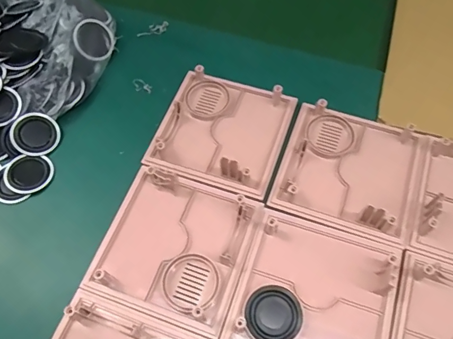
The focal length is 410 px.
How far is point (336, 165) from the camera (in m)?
0.32
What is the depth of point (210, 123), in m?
0.35
